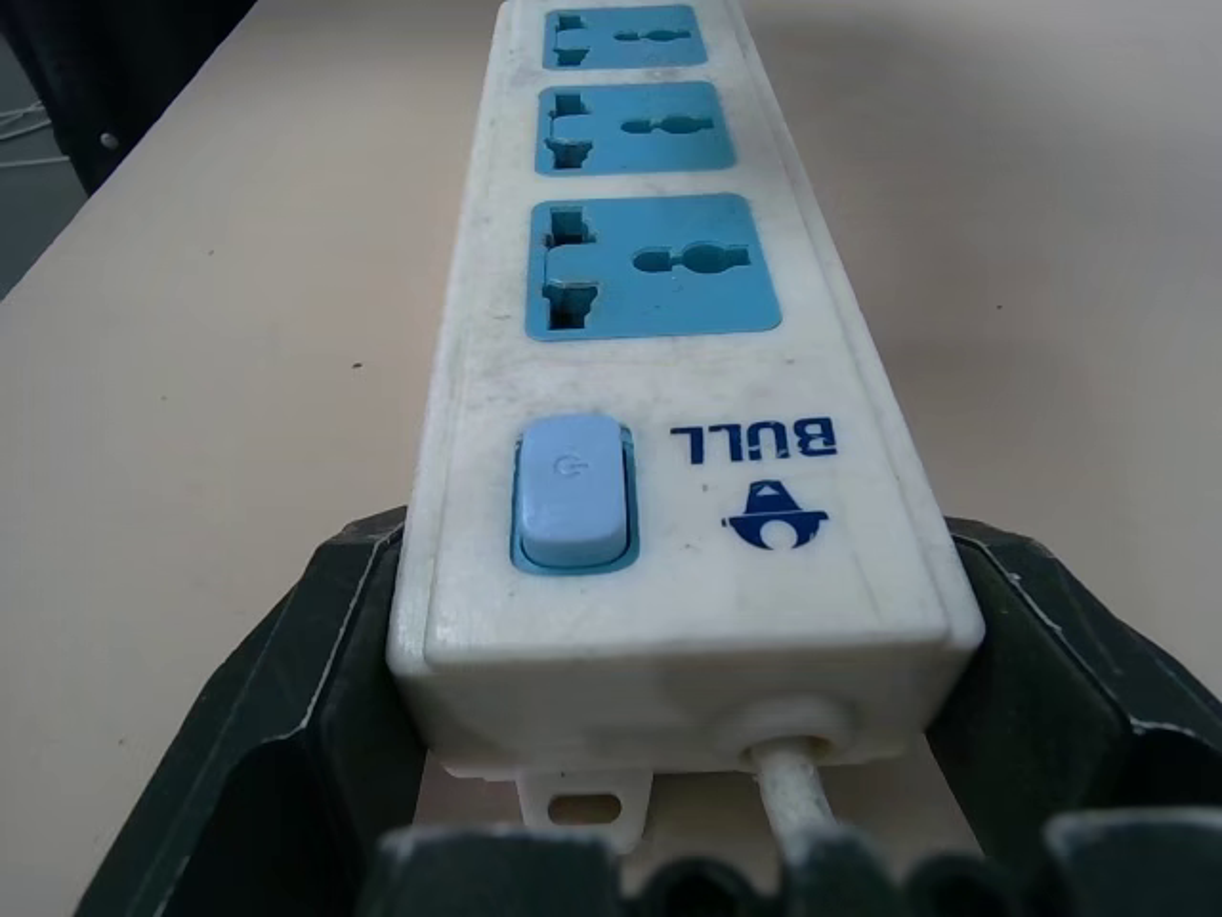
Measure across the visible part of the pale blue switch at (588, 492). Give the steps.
Actual span ≈ 1.1 cm
Edges: (514, 492), (632, 492)
Span in pixels = 632 - 514 = 118 px
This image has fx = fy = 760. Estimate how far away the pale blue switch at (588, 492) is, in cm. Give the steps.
Distance from the camera = focal length · actual span / span in pixels = 760 · 1.1 / 118 = 7.1 cm
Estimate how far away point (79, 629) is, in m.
0.107
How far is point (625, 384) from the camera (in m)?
0.086
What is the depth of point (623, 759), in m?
0.078
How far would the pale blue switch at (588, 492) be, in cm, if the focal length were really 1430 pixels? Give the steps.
Distance from the camera = focal length · actual span / span in pixels = 1430 · 1.1 / 118 = 13.3 cm
